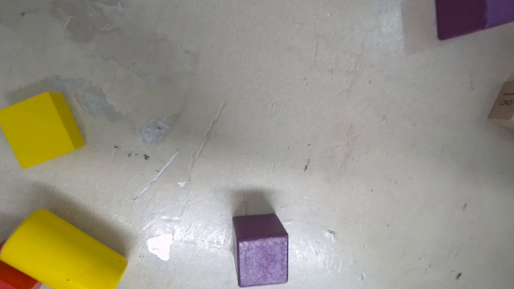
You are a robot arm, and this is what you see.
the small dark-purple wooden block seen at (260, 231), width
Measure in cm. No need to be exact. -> approx. 3 cm
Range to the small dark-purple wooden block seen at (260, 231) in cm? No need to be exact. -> approx. 15 cm
